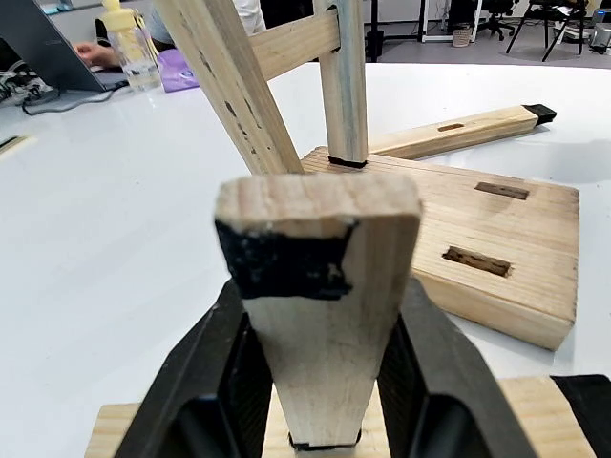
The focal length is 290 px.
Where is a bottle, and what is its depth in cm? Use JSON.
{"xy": [128, 35], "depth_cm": 60.6}
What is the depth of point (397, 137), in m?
0.312
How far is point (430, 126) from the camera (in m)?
0.324
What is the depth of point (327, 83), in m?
0.237
